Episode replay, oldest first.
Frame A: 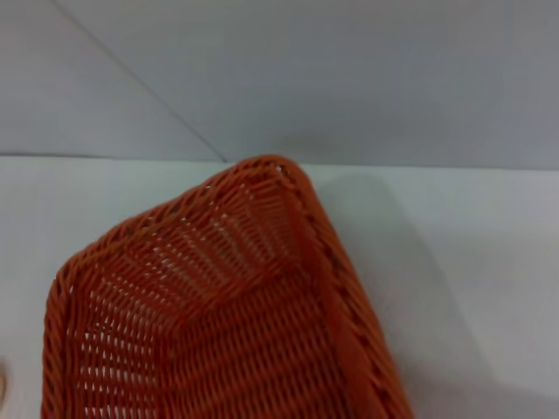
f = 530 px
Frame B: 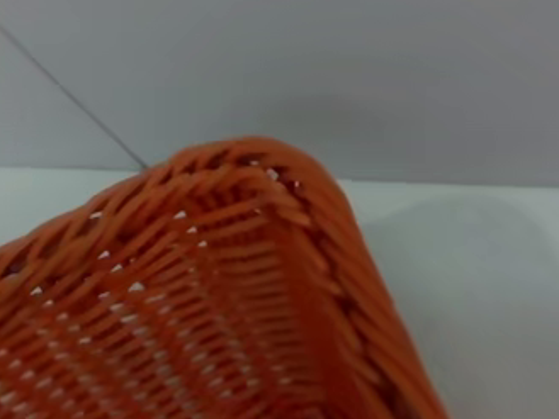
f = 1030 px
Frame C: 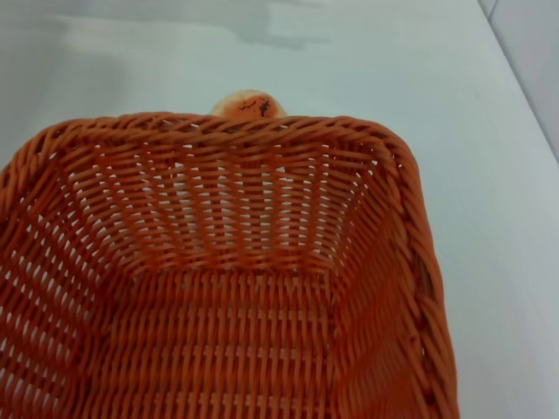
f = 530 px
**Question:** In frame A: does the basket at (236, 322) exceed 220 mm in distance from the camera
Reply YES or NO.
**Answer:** YES.

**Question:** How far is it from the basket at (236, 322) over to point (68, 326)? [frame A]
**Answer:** Somewhere around 126 mm.

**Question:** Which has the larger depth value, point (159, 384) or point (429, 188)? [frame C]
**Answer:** Point (429, 188) is further away.

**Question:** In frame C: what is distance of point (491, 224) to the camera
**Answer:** Estimated at 389 mm.

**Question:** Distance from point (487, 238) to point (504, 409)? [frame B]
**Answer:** About 64 mm.

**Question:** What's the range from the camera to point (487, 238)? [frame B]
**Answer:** Depth: 364 mm.

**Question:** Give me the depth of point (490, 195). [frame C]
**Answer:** The camera is 408 mm from point (490, 195).

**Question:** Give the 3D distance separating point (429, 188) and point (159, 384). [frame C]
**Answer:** It's about 241 mm.

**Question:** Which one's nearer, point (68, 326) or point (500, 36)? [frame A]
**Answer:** Looks like point (500, 36).

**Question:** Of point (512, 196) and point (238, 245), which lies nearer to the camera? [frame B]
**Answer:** Point (238, 245).

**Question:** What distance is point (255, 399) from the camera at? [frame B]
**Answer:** 355 mm from the camera.

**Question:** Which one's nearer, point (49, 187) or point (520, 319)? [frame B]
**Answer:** Point (520, 319) is nearer.

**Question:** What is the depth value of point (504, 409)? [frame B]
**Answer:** Its depth is about 330 mm.

